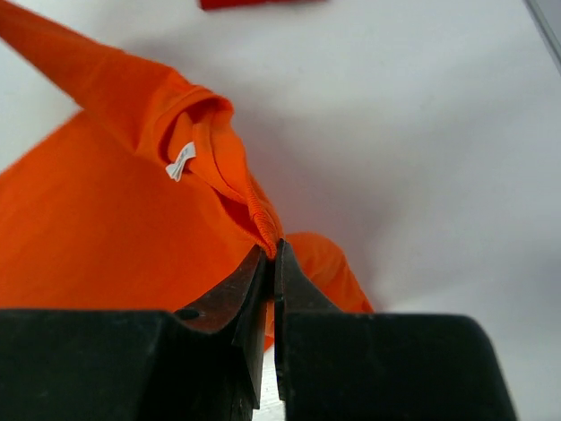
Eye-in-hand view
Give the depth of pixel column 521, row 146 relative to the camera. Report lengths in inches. Pixel column 521, row 146 has a depth from the camera of 12.8 in.
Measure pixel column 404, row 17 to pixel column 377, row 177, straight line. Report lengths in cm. A string stretched from pixel column 404, row 17 to pixel column 377, row 177 would measure 17.6 cm.
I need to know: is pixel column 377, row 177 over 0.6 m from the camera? nope
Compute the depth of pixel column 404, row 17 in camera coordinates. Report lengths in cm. Seen from the camera, pixel column 404, row 17 lies at a depth of 36.7 cm.
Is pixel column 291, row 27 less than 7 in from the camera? nope
